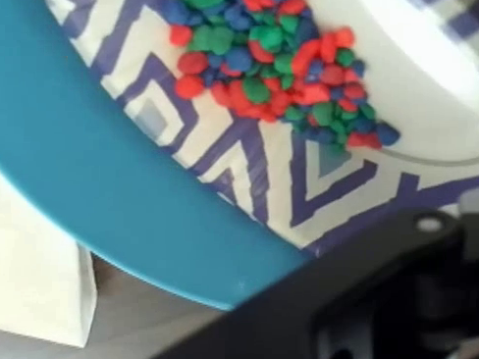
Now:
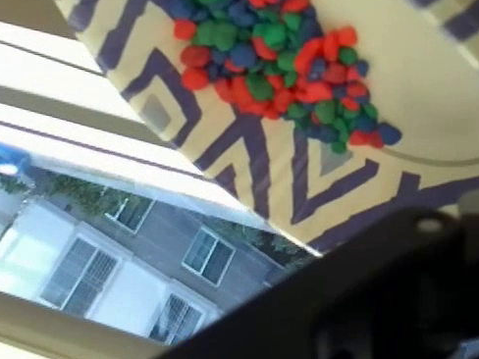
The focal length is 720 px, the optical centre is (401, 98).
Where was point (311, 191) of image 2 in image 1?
moved
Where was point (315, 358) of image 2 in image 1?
on the gripper
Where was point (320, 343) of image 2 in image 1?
on the gripper
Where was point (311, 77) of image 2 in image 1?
moved
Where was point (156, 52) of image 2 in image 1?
moved
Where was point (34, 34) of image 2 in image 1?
out of view
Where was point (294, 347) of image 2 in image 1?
on the gripper
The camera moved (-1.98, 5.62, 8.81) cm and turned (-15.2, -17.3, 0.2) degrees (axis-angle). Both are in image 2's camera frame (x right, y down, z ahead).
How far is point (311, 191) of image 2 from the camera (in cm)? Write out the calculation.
Same point in image 1: it moved, so can't triangulate
Depth by eye ~ 22.0 cm
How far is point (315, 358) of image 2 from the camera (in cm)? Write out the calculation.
Same point in image 1: it moves with the camera, so can't triangulate
Depth by eye ~ 9.2 cm
